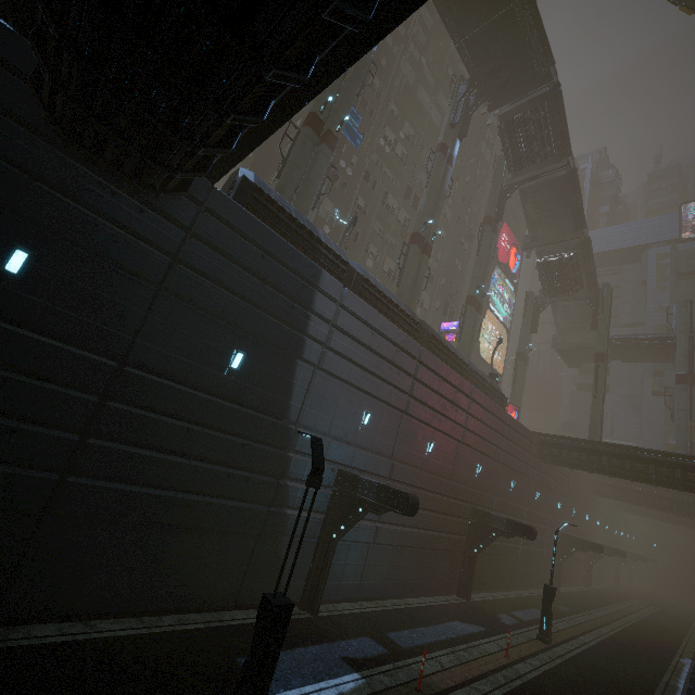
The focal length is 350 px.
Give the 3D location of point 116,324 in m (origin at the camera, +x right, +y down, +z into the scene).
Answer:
(-6.01, -0.61, 9.05)

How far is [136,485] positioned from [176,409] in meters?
2.15

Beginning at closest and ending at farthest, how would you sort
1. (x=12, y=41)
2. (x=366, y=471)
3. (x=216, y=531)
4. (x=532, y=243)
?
(x=12, y=41)
(x=216, y=531)
(x=366, y=471)
(x=532, y=243)

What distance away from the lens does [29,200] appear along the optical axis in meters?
7.78

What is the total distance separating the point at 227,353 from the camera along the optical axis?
11.1m

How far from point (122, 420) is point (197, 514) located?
353 centimetres

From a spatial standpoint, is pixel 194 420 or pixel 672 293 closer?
pixel 194 420

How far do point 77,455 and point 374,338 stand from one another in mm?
10986

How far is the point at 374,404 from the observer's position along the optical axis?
15.9 m

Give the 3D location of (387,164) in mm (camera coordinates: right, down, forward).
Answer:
(3996, -18446, 35031)

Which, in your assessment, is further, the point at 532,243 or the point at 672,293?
the point at 672,293

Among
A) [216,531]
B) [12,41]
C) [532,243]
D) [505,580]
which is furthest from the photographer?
[532,243]

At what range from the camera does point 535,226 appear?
36344 millimetres

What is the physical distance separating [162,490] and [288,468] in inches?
161

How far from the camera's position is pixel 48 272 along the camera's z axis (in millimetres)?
8141

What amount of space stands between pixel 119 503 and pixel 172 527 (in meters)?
1.74

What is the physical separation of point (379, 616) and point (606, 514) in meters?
49.6

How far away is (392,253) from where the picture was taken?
113ft

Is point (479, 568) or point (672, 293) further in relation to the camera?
point (672, 293)

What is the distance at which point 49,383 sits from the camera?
26.3 ft

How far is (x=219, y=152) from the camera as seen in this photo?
7359 millimetres

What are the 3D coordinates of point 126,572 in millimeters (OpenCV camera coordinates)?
(-5798, 5912, 9117)

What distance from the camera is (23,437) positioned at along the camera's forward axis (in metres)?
7.65
